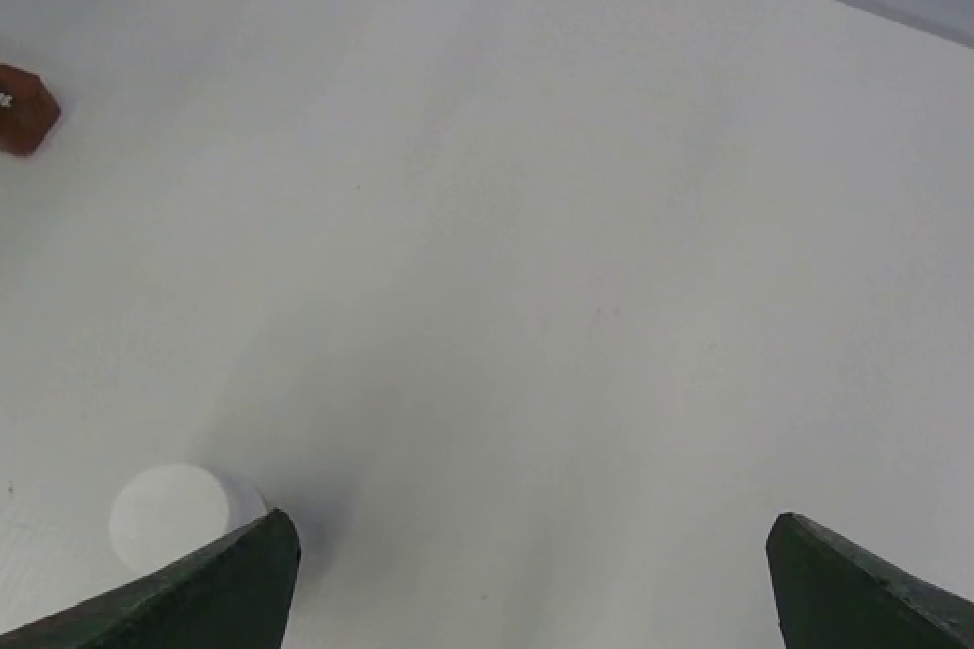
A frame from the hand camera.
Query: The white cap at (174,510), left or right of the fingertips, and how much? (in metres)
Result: Maybe 0.122 metres to the left.
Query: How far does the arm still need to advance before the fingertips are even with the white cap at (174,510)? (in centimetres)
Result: Around 6.7 centimetres forward.
